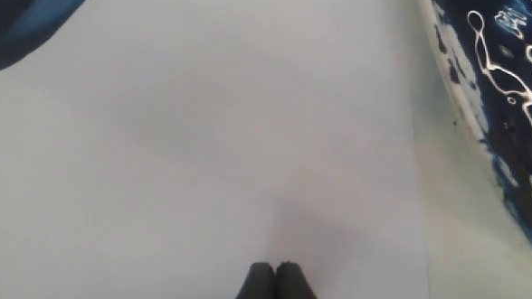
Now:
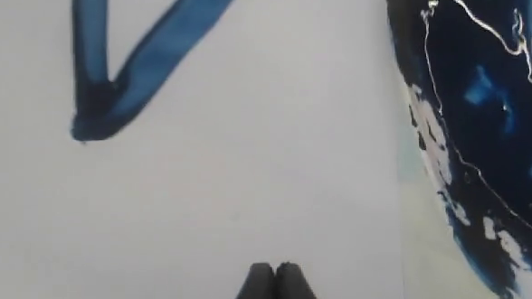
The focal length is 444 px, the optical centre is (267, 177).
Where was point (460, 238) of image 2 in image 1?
[514, 204]
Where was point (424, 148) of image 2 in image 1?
[457, 82]
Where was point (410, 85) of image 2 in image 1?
[432, 0]
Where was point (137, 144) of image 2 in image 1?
[52, 77]
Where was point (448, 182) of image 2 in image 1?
[485, 130]
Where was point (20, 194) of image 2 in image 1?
out of view
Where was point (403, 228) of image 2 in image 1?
[423, 194]
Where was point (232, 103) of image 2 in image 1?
[191, 24]
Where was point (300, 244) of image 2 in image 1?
[289, 217]
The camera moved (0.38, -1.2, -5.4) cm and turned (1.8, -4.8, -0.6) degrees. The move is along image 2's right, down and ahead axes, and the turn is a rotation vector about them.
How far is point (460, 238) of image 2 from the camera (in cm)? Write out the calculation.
In image 1: (514, 204)
Lens distortion: small
With the camera's turn undone = (514, 204) rotated by (-1.8, 4.8, 0.6) degrees = (566, 223)
Parallax in x = 566 - 460 = 106 px
Pixels from centre = 566 - 267 = 299 px
Depth = (focal length * move right - pixels from centre * move ahead) / parallax = (444 * 0.38 - 299 * (-5.4)) / 106 = (168.72 - (-1614.6)) / 106 = 1783.32 / 106 = 16.8 cm
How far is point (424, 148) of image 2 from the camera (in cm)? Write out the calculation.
In image 1: (457, 82)
Lens distortion: small
With the camera's turn undone = (457, 82) rotated by (-1.8, 4.8, 0.6) degrees = (502, 95)
Parallax in x = 502 - 424 = 78 px
Pixels from centre = 502 - 267 = 235 px
Depth = (focal length * move right - pixels from centre * move ahead) / parallax = (444 * 0.38 - 235 * (-5.4)) / 78 = (168.72 - (-1269)) / 78 = 1437.72 / 78 = 18.4 cm
